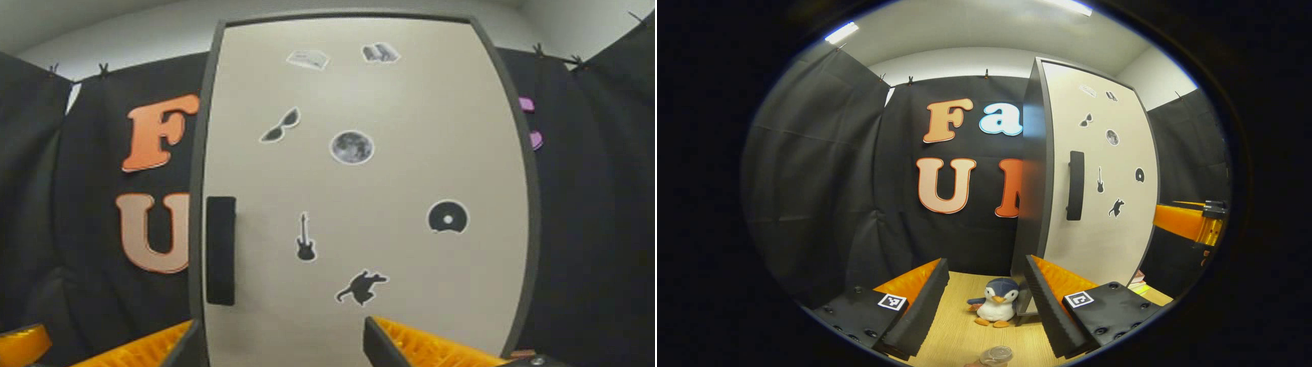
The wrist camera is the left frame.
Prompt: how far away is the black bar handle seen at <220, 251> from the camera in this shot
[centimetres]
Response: 29.2 centimetres

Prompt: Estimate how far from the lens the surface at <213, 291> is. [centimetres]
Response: 28.6 centimetres

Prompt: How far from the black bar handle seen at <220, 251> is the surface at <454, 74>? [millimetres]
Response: 339 millimetres

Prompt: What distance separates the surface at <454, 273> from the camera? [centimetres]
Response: 28.7 centimetres

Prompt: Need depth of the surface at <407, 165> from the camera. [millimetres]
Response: 312 millimetres

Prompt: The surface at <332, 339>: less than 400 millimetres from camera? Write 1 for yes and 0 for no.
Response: 1

